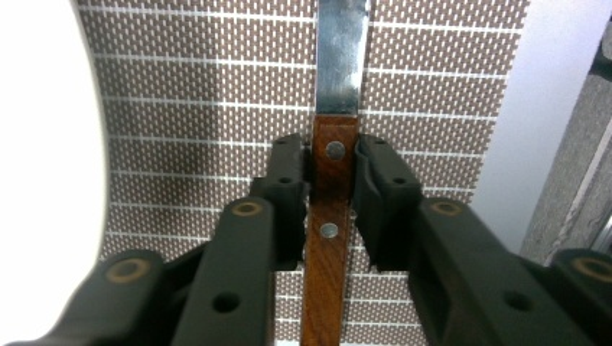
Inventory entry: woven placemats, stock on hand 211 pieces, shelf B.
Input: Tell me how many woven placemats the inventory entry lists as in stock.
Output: The entry lists 211 pieces in stock.
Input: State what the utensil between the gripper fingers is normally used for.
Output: Probably cutting or preparing food.
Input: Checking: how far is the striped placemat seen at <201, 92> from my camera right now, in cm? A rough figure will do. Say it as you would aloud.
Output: Ten centimetres
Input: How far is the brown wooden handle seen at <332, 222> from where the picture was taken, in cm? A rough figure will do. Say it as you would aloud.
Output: Ten centimetres
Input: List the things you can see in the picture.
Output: A wooden-handled metal utensil, black gripper fingers, a woven mat with pale stripes, and part of a white rounded object are in view.
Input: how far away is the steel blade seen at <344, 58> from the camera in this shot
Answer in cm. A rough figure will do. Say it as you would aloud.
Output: Nine centimetres
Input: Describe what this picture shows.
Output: A black two-fingered gripper is positioned around the riveted wooden handle of a metal utensil lying on a brown and white woven mat.
